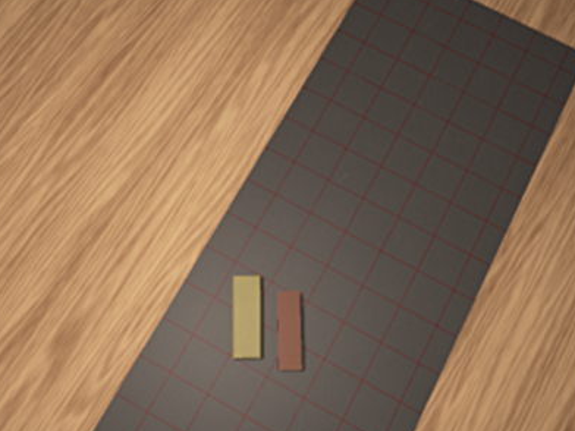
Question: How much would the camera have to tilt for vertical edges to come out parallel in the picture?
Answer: 74°.

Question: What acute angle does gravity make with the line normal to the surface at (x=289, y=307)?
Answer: 0°.

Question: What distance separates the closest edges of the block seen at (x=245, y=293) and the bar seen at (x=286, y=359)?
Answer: 1.3 cm.

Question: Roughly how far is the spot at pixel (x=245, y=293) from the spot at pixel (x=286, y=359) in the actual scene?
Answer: 6.3 cm.

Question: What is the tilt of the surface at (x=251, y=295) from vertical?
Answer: 89°.

